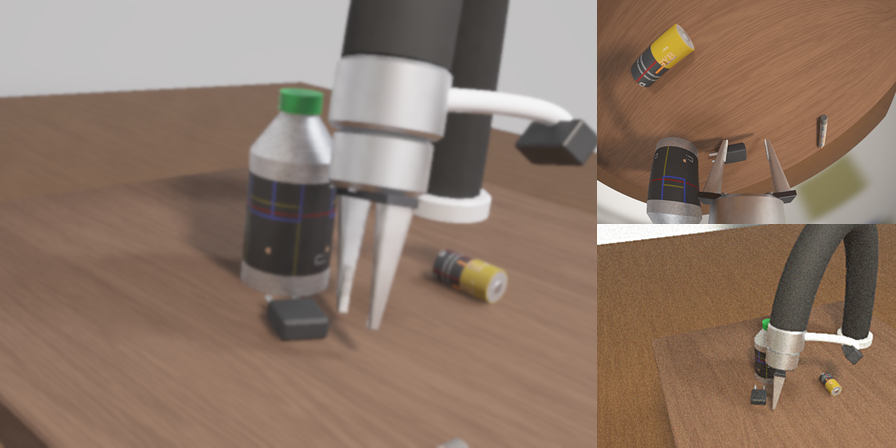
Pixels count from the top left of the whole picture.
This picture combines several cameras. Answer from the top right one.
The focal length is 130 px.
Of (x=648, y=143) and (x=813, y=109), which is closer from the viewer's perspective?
(x=648, y=143)

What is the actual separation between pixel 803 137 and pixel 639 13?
287 mm

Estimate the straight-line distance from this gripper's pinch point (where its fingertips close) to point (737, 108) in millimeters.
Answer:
46

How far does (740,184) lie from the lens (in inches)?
11.54

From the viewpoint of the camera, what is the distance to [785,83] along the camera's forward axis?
0.455 feet

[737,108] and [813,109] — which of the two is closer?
[737,108]

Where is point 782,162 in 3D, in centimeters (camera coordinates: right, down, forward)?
(8.1, 11.3, 26.5)

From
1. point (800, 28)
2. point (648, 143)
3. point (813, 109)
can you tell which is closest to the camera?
point (800, 28)

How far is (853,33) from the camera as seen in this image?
0.110m

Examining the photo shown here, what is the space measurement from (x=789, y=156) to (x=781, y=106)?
0.148 meters

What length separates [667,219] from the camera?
0.233 feet

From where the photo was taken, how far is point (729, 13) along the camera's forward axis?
82 mm

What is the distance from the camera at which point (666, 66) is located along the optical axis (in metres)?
0.076

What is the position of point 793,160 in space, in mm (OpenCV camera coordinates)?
(111, 114, 276)

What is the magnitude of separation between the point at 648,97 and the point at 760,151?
0.184 metres

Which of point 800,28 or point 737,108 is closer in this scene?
point 800,28

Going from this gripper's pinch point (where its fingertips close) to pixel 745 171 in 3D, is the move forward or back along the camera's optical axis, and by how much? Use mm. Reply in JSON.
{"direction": "forward", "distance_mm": 86}

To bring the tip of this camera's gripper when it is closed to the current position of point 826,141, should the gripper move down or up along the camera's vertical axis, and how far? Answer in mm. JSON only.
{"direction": "down", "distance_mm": 33}

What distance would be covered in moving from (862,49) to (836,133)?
0.206 metres

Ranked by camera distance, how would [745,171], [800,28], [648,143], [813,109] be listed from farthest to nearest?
[745,171] → [813,109] → [648,143] → [800,28]

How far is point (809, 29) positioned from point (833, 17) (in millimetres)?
43

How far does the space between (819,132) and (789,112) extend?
11.5 centimetres

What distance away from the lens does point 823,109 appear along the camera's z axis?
18.6 centimetres

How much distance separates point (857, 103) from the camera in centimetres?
21.3

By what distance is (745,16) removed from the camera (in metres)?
0.087

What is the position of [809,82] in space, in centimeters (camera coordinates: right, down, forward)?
(7.9, -3.7, 14.5)

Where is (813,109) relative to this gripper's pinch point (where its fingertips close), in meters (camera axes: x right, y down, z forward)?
(0.104, -0.040, 0.018)
